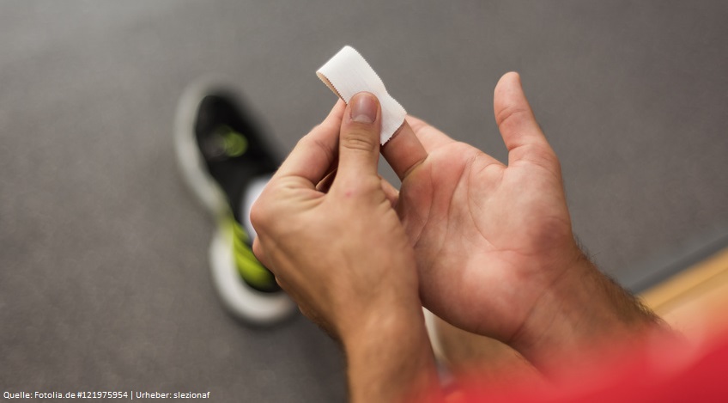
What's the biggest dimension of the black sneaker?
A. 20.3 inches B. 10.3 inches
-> B. 10.3 inches
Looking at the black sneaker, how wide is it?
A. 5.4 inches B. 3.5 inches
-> B. 3.5 inches
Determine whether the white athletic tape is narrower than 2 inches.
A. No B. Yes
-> B. Yes
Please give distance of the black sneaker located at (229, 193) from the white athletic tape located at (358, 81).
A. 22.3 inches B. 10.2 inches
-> B. 10.2 inches
